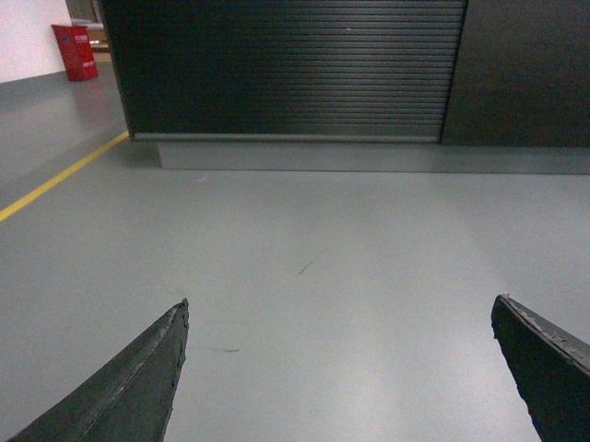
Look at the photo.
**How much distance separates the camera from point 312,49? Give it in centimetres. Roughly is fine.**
Approx. 138 cm.

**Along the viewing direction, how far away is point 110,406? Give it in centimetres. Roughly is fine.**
Approx. 7 cm.

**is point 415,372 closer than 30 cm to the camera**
No.

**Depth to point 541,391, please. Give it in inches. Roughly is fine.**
Approx. 3 in.

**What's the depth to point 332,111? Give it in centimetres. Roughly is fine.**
Approx. 148 cm.

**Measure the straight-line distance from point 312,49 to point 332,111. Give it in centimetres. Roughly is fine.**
Approx. 24 cm.

